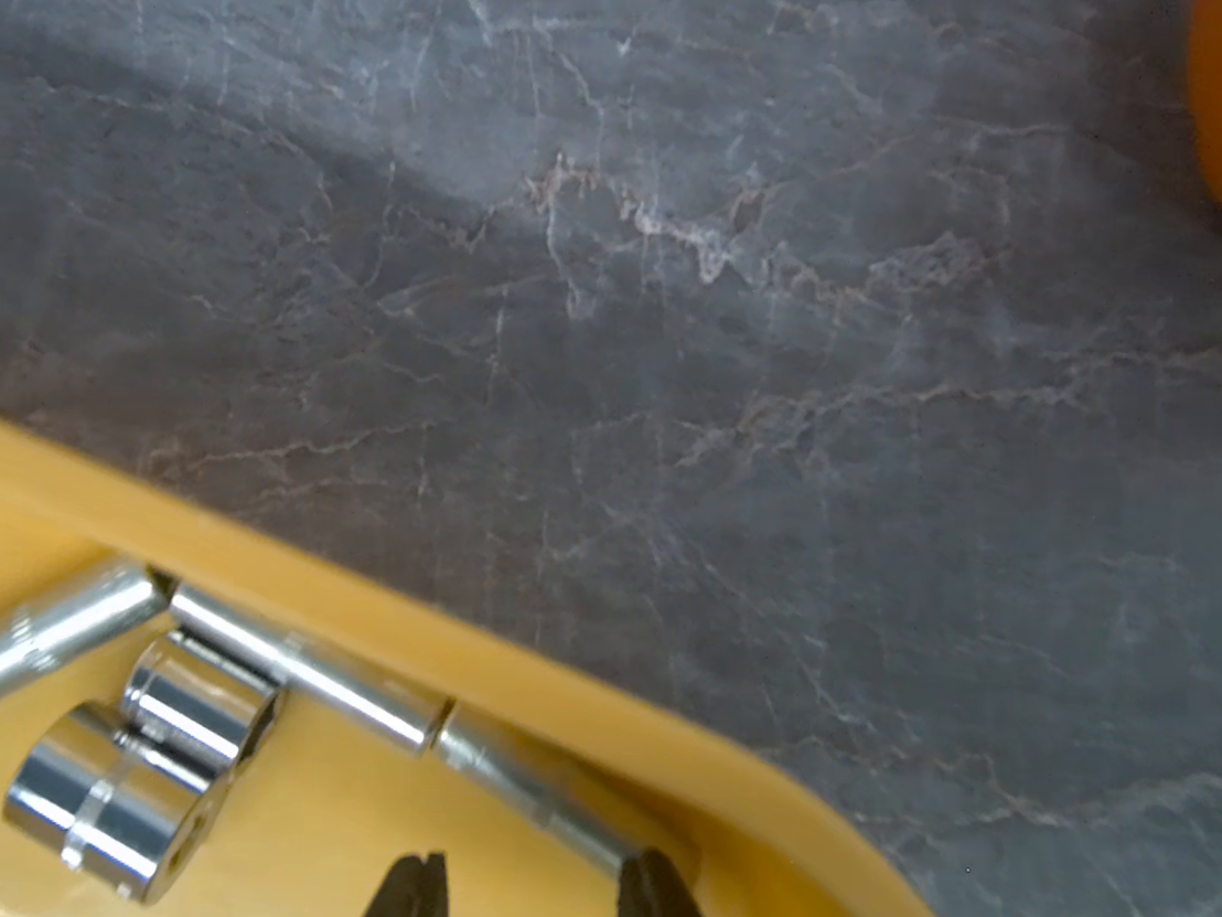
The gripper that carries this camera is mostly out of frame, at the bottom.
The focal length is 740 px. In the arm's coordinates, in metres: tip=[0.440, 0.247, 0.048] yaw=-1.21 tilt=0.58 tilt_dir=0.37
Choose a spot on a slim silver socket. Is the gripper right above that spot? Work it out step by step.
Slim silver socket: pixel (528, 784)
Spot straight below the gripper: (534, 831)
Gap right in the image ≈ -0.001 m
Gap up in the image ≈ 0.007 m
Image right, in the arm's axes = (cos(yaw), sin(yaw)) = (cos(-1.21), sin(-1.21)) = (0.353, -0.936)
Image up, in the arm's axes = (-sin(yaw), cos(yaw)) = (0.936, 0.353)
Move = gap right × image right + gap up × image up = -0.001 × (0.353, -0.936) + 0.007 × (0.936, 0.353) = (0.006, 0.003) m
New position = tip + move = (0.440, 0.247) + (0.006, 0.003) = (0.446, 0.250) m
Distance to move = √(0.006² + 0.003²) = 0.007 m
Lined up (within 0.02 m)? 0.007 < 0.02, so yes
